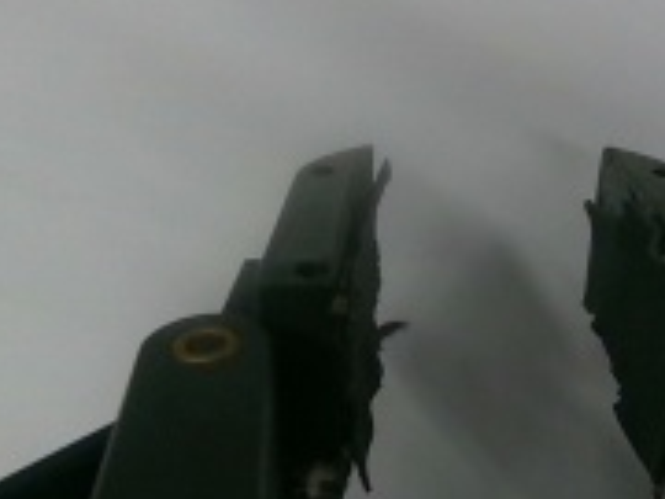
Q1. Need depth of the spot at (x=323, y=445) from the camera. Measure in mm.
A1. around 84 millimeters

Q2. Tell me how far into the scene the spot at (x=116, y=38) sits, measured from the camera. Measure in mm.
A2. around 162 millimeters

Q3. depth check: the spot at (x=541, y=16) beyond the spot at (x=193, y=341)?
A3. yep

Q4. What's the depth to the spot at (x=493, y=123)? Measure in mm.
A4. around 147 millimeters

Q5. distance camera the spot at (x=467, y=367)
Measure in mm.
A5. around 143 millimeters

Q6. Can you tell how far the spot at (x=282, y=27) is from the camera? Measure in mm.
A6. around 157 millimeters

